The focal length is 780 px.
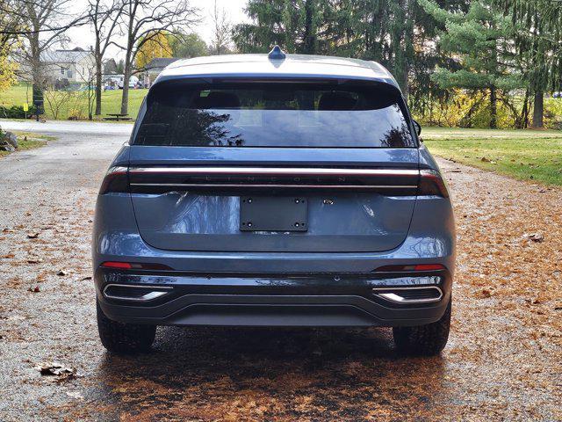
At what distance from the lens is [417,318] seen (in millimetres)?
3980

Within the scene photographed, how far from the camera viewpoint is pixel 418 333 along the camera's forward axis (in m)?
4.48

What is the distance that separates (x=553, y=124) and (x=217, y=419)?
45018mm

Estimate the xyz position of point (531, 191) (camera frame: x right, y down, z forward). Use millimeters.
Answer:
(4447, -350, 13883)

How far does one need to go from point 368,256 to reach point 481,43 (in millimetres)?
40058

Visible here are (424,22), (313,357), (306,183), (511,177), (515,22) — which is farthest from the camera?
(424,22)

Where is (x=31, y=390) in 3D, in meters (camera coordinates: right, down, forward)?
(-1.27, 0.91, 3.97)

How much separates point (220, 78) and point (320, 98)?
0.53m

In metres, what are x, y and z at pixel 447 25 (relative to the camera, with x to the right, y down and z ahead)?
(9.36, -10.44, 44.00)

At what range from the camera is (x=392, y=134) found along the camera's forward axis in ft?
13.1

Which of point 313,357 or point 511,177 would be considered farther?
point 511,177

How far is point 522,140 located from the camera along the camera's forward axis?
30.7 m

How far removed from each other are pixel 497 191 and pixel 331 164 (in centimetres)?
1071

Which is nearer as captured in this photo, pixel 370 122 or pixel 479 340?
pixel 370 122

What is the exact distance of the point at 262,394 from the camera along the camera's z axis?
394 centimetres

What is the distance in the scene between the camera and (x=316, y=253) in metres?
3.80

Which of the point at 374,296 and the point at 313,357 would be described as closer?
the point at 374,296

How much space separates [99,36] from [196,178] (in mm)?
56247

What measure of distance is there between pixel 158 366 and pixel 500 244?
17.3ft

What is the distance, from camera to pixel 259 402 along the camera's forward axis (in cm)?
383

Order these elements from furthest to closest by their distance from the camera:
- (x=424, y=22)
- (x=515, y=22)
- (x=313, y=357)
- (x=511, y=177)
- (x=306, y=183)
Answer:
(x=424, y=22) > (x=515, y=22) > (x=511, y=177) > (x=313, y=357) > (x=306, y=183)

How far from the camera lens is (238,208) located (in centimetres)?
379

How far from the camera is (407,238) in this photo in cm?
388
